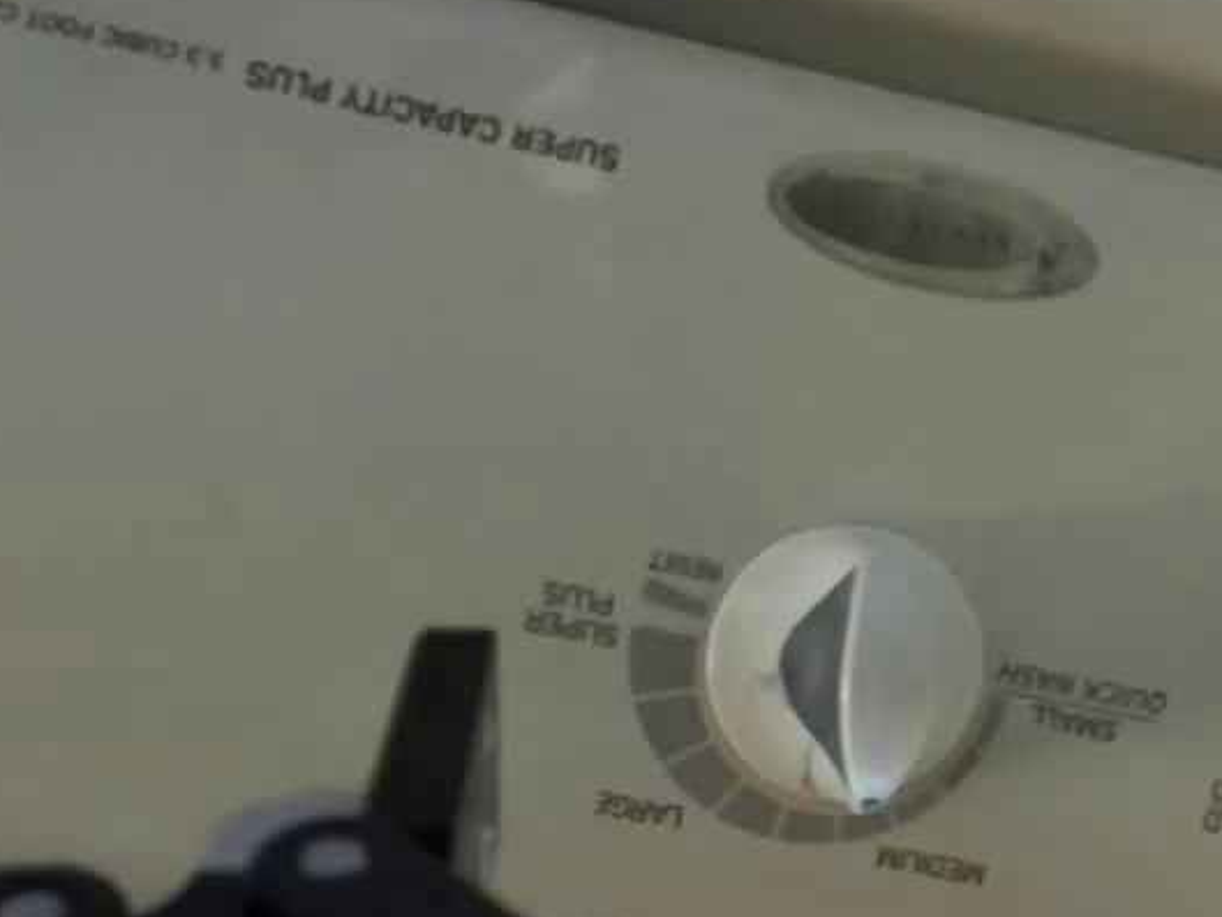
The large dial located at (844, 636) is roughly 0.040m across.
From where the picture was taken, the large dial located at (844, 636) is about 0.224m away.
